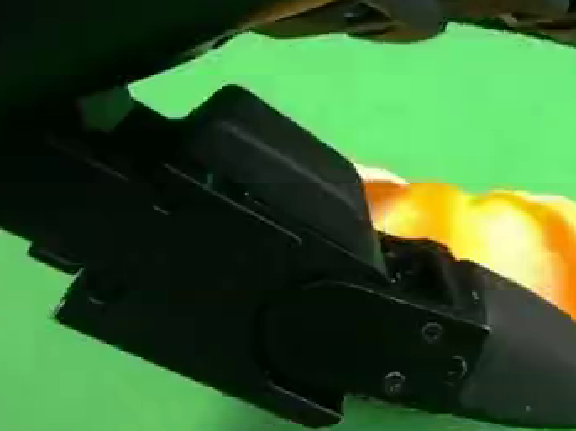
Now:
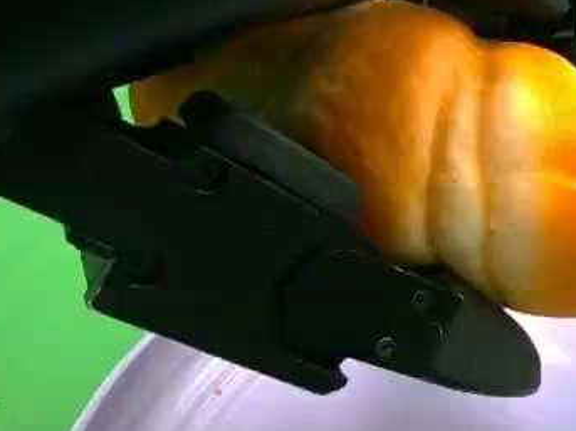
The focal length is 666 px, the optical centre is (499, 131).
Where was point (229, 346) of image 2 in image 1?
on the gripper
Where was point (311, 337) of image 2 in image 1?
on the gripper
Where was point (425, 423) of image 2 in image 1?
out of view
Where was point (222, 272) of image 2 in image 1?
on the gripper
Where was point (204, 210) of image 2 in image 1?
on the gripper
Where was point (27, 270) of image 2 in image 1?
out of view
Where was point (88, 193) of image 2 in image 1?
on the gripper
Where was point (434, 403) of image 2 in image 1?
out of view
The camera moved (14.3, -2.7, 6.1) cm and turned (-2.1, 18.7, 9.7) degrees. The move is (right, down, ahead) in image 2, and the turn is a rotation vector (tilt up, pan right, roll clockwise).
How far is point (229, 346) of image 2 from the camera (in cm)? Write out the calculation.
In image 1: it moves with the camera, so can't triangulate
Estimated depth ≈ 8.2 cm
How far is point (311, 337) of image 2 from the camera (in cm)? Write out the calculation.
In image 1: it moves with the camera, so can't triangulate
Estimated depth ≈ 8.7 cm
